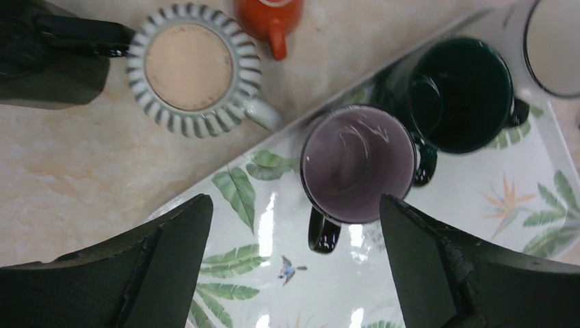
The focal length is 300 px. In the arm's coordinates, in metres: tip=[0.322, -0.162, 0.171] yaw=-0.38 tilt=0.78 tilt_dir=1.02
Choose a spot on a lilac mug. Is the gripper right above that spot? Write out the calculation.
Lilac mug: at (359, 165)
Going straight down, the gripper lands at: (269, 168)
Gap right in the image ≈ 0.084 m
Gap up in the image ≈ 0.003 m
Image right, in the arm's axes = (cos(yaw), sin(yaw)) = (cos(-0.38), sin(-0.38)) = (0.929, -0.371)
Image up, in the arm's axes = (-sin(yaw), cos(yaw)) = (0.371, 0.929)
Move = gap right * image right + gap up * image up = 0.084 * (0.929, -0.371) + 0.003 * (0.371, 0.929) = (0.079, -0.028) m
New position = tip + move = (0.322, -0.162) + (0.079, -0.028) = (0.401, -0.190) m
Distance to move = sqrt(0.079^2 + (-0.028)^2) = 0.084 m
Lined up (within 0.02 m)? 0.084 >= 0.02, so no
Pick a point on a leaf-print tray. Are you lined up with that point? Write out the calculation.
Leaf-print tray: at (502, 190)
Going straight down, the gripper lands at: (269, 168)
Gap right in the image ≈ 0.271 m
Gap up in the image ≈ -0.032 m
Image right, in the arm's axes = (cos(yaw), sin(yaw)) = (cos(-0.38), sin(-0.38)) = (0.929, -0.371)
Image up, in the arm's axes = (-sin(yaw), cos(yaw)) = (0.371, 0.929)
Move = gap right * image right + gap up * image up = 0.271 * (0.929, -0.371) + (-0.032) * (0.371, 0.929) = (0.240, -0.130) m
New position = tip + move = (0.322, -0.162) + (0.240, -0.130) = (0.562, -0.292) m
Distance to move = sqrt(0.240^2 + (-0.130)^2) = 0.273 m
Lined up (within 0.02 m)? 0.273 >= 0.02, so no
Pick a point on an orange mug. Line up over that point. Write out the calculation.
Orange mug: at (269, 17)
Going straight down, the gripper lands at: (269, 168)
Gap right in the image ≈ -0.004 m
Gap up in the image ≈ 0.128 m
Image right, in the arm's axes = (cos(yaw), sin(yaw)) = (cos(-0.38), sin(-0.38)) = (0.929, -0.371)
Image up, in the arm's axes = (-sin(yaw), cos(yaw)) = (0.371, 0.929)
Move = gap right * image right + gap up * image up = -0.004 * (0.929, -0.371) + 0.128 * (0.371, 0.929) = (0.044, 0.120) m
New position = tip + move = (0.322, -0.162) + (0.044, 0.120) = (0.366, -0.042) m
Distance to move = sqrt(0.044^2 + 0.120^2) = 0.128 m
Already lined up (within 0.02 m)? 0.128 >= 0.02, so no
